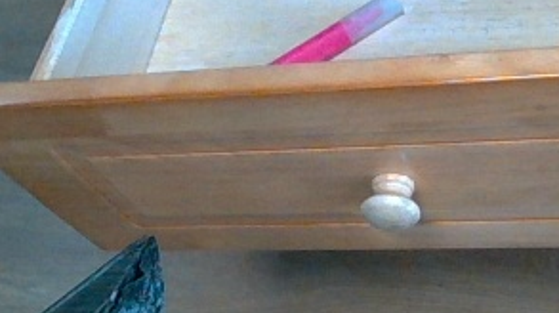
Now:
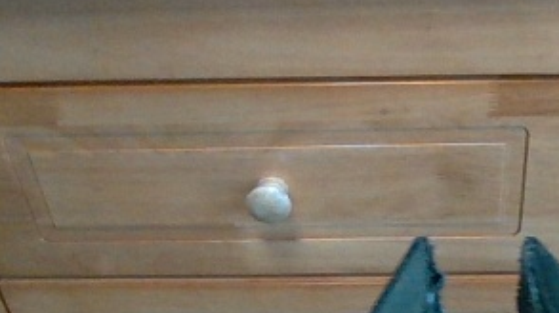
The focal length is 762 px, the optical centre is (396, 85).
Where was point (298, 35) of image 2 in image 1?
out of view
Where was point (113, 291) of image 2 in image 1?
hidden
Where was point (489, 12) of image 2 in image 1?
out of view
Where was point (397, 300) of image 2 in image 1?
on the gripper
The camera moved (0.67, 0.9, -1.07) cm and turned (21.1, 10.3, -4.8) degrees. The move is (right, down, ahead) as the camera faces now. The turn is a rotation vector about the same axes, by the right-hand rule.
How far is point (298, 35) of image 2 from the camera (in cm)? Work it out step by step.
Match in image 1: out of view, so can't triangulate
Depth by eye ≈ 38.7 cm
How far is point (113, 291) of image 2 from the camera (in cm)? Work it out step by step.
Match in image 1: hidden, so can't triangulate
Depth by eye ≈ 49.5 cm
